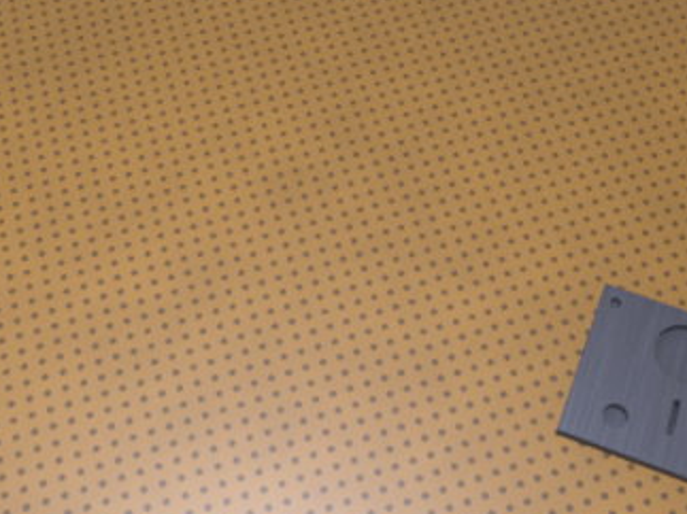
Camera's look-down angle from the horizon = 61°
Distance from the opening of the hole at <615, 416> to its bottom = 0.8 cm
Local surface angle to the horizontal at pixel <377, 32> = 0°
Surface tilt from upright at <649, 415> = 90°
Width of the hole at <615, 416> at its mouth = 1.6 cm
